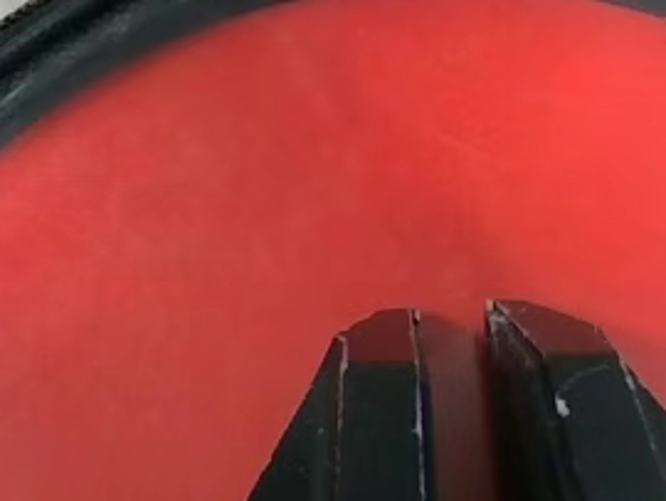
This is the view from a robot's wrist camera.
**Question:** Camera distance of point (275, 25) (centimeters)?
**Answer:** About 11.9 cm

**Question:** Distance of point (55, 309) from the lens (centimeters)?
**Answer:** About 10.6 cm

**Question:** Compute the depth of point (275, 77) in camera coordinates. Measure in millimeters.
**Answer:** About 117 mm

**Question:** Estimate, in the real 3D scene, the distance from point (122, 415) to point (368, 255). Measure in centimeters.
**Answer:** About 3.2 cm

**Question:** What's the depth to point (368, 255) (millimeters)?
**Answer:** About 109 mm

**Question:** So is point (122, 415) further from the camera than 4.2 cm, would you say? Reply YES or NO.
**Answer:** YES

